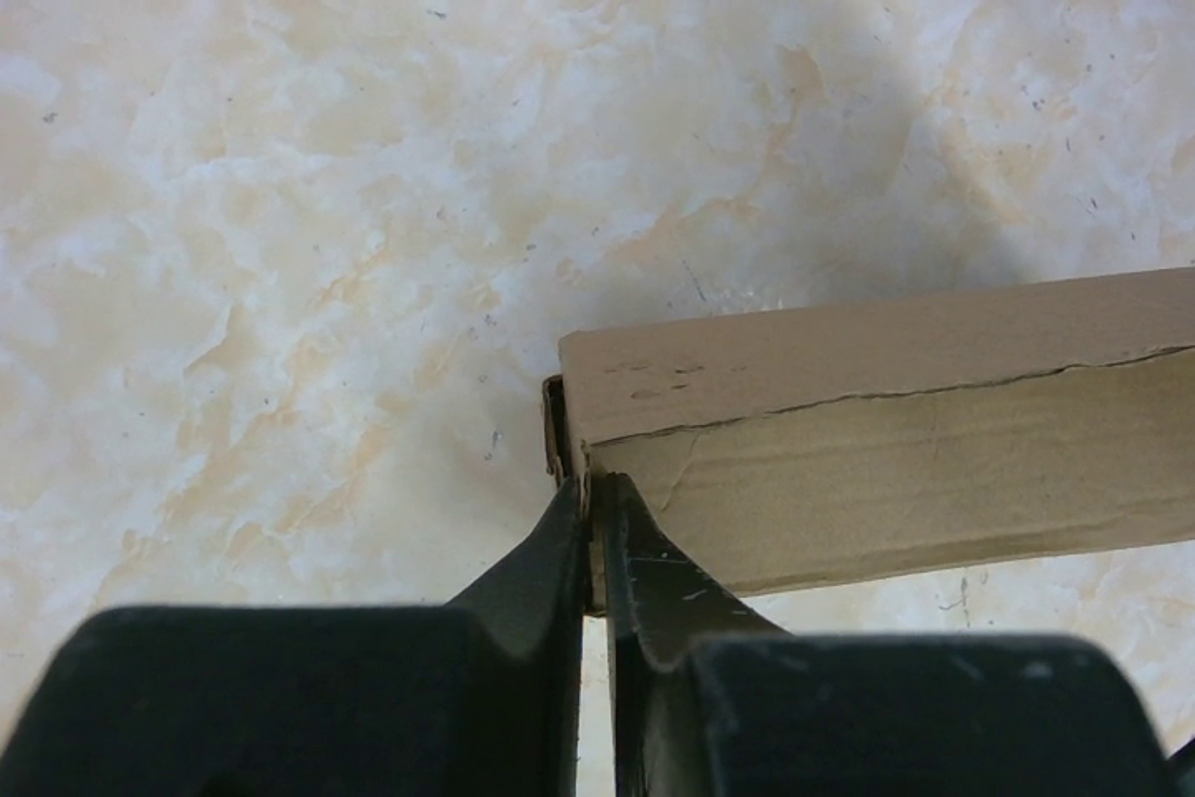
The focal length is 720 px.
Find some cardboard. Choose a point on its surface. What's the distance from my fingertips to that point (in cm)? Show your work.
Where the fingertips would meet: at (599, 492), depth ≈ 14.9 cm
Cardboard: at (888, 439), depth ≈ 16.9 cm
Ahead = object depth − fingertip depth = 16.9 − 14.9 = 2.0 cm
Right of the fingertips ≈ 6.8 cm
Down from the fingertips ≈ -1.0 cm
Distance = √(ahead² + right² + down²) = √(2.0² + 6.8² + (-1.0)²) = 7.2 cm
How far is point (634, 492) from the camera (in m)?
0.133
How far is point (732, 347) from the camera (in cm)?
15.1
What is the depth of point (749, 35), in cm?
24.8
